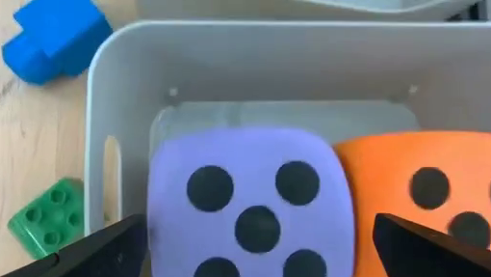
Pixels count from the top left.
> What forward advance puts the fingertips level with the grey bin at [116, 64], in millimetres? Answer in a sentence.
Moving straight along its axis, the tool tip reaches the level of the grey bin at [116, 64] after 34 mm.
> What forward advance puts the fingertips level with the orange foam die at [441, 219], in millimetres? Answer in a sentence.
Moving straight along its axis, the tool tip reaches the level of the orange foam die at [441, 219] after 7 mm.
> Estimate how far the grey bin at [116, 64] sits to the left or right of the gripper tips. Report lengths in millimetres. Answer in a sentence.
The left/right gap between the gripper fingers and the grey bin at [116, 64] measures 55 mm to the left.
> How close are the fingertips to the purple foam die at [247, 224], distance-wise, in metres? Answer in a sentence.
Measured at the fingertips, my distance to the purple foam die at [247, 224] is 0.004 m.
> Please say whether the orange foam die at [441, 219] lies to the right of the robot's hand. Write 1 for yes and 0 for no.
1
